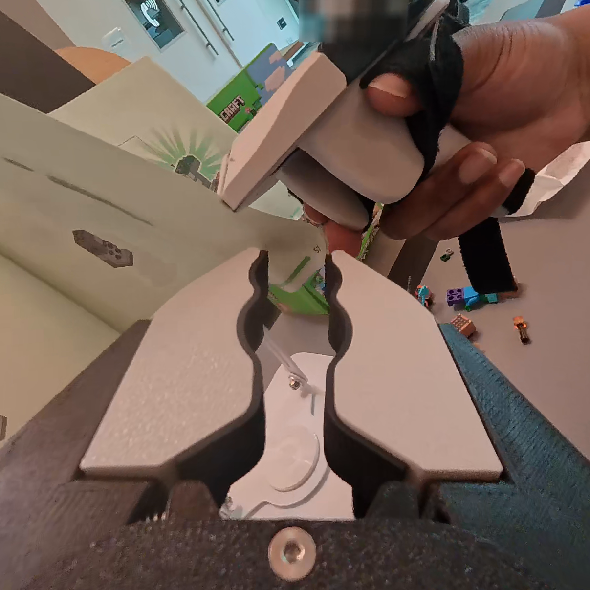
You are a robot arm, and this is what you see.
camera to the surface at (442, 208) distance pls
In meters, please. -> 0.179 m
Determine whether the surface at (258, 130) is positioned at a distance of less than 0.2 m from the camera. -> Yep
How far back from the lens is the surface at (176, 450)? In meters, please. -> 0.066 m
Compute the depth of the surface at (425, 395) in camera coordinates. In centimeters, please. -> 7.6 cm
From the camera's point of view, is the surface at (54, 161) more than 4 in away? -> Yep
